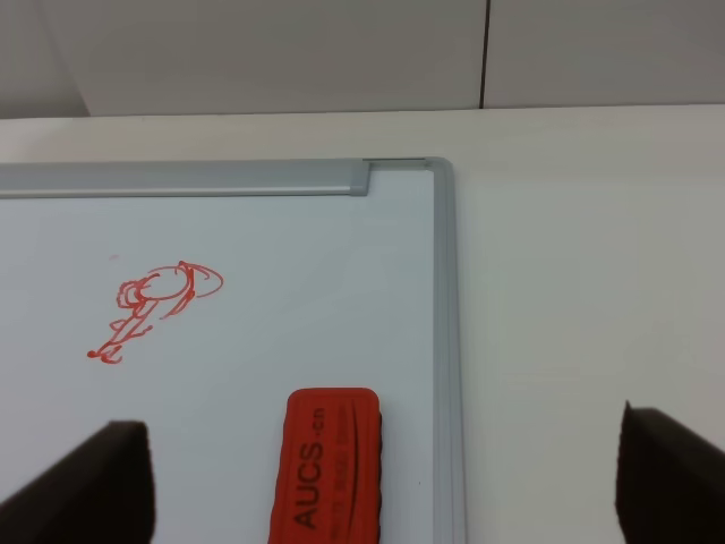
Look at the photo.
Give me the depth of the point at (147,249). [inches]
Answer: About 22.3 inches
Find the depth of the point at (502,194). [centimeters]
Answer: About 59.1 centimeters
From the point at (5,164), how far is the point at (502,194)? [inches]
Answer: About 18.3 inches
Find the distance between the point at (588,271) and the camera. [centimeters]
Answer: About 52.0 centimeters
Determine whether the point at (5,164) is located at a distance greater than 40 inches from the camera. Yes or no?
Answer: No
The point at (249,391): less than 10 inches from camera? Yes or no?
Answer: No
